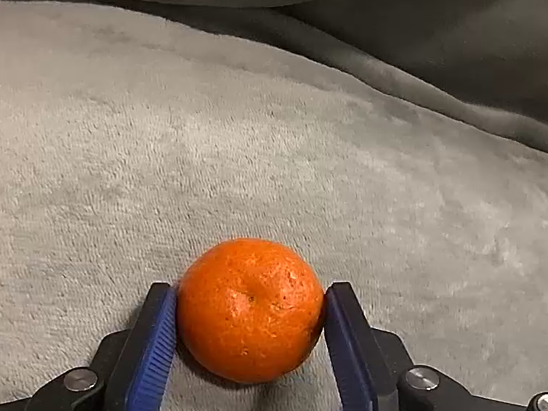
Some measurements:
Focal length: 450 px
**Question:** The small orange @ <250, 295> — how wide is it in reality?
[1] 37 mm [2] 26 mm [3] 54 mm [4] 18 mm
**Answer:** 1

